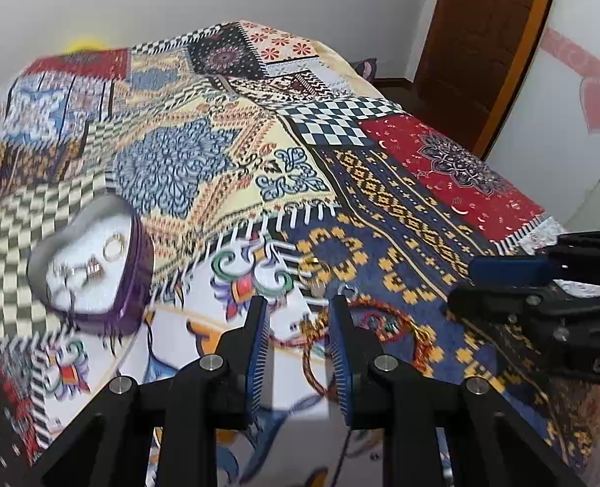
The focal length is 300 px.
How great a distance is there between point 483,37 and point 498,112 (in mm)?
741

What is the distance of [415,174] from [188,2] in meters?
1.325

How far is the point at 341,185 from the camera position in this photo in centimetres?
23.5

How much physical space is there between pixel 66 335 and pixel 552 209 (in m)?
1.326

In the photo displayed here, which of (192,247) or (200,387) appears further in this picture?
(192,247)

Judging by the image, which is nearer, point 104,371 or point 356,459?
point 356,459

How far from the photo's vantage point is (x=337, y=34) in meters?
1.442

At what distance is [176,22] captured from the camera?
0.992m

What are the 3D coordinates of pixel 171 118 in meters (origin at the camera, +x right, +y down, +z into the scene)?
(-0.150, -0.144, 0.310)

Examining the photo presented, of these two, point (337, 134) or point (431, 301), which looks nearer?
point (431, 301)

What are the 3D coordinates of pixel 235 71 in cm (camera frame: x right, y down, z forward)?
(-13.4, -35.4, 54.8)

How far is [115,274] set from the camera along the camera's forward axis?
16.7 cm

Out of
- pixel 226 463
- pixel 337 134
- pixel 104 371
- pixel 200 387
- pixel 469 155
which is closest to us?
pixel 200 387

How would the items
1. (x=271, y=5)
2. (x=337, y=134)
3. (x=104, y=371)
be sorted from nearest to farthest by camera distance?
(x=104, y=371), (x=337, y=134), (x=271, y=5)

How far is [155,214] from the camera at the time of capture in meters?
0.228

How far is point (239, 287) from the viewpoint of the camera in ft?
0.544

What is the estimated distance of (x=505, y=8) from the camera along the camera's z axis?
97.8 cm

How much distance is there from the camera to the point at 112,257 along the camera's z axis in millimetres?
175

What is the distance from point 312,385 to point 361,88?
0.564 m

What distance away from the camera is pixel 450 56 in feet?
4.876

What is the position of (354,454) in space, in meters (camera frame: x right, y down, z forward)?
(0.023, 0.092, 0.107)

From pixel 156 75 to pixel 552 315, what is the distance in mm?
698

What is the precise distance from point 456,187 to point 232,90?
318 mm
